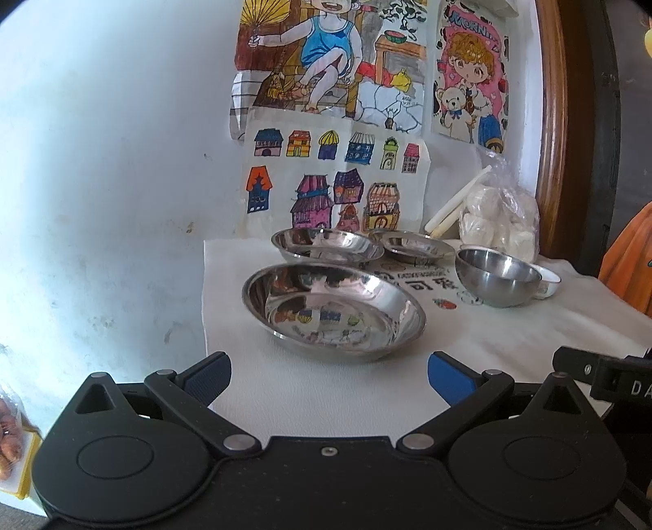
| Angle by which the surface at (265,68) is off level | 86 deg |
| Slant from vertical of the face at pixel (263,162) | 0 deg |
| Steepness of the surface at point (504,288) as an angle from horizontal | 72 deg |
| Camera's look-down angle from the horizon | 20 deg |
